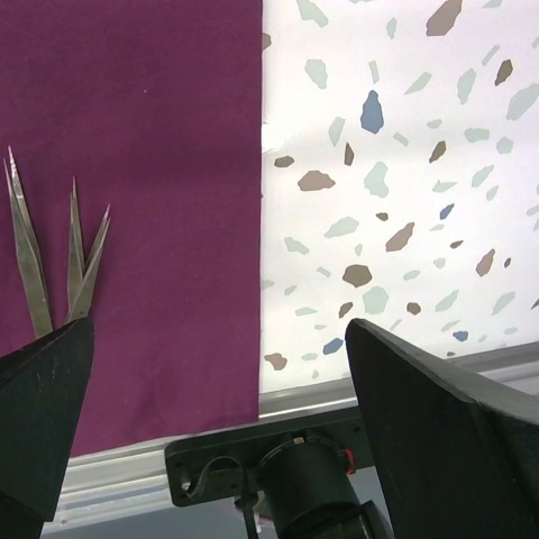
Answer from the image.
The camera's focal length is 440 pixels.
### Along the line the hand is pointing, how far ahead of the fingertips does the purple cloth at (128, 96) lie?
10.5 cm.

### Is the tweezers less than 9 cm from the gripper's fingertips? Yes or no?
No.

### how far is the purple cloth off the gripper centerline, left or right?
4.1 cm left.

